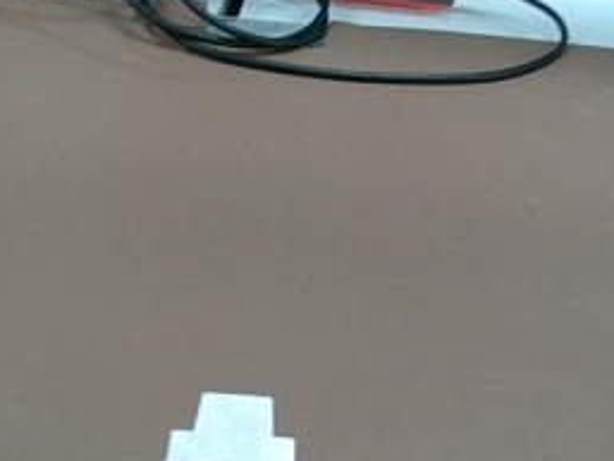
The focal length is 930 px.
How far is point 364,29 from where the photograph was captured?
621mm

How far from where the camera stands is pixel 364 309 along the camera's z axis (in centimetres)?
40.2

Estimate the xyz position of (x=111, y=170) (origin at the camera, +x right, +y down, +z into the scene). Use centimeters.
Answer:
(-10.0, -3.0, 47.1)

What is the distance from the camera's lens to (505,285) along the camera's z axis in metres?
0.422

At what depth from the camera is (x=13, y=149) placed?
0.480 m

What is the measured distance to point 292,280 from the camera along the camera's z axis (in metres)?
0.413

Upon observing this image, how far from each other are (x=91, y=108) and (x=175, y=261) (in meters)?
0.141

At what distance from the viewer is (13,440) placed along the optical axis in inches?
13.05

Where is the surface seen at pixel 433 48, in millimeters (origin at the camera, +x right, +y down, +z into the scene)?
(81, -117, 605)

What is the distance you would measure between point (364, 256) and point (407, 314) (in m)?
0.042

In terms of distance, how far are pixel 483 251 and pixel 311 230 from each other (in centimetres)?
8.2

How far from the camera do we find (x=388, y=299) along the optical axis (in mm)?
408

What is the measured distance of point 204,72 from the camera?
0.558 m

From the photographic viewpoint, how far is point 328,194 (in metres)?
0.468

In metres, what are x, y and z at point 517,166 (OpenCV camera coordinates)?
(0.113, -0.034, 0.503)

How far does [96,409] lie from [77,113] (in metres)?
0.218

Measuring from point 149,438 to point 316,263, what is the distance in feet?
0.402
